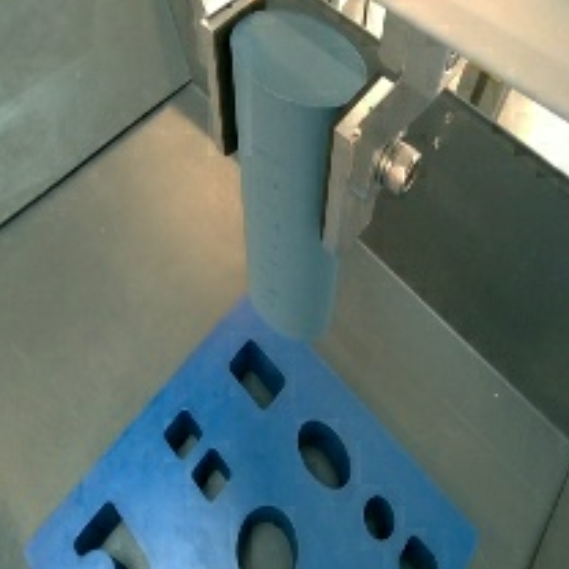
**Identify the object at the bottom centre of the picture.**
It is a flat blue board with holes of various shapes cut through it.

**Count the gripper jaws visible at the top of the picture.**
Two jaws.

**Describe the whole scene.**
A metal gripper holds a blue-grey cylinder upright between its two jaws. Below it, a flat blue board with cut-out holes of different shapes rests on a dull grey-brown surface. Flat panels, some of them dark, surround the area.

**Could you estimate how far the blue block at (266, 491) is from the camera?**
31.9cm

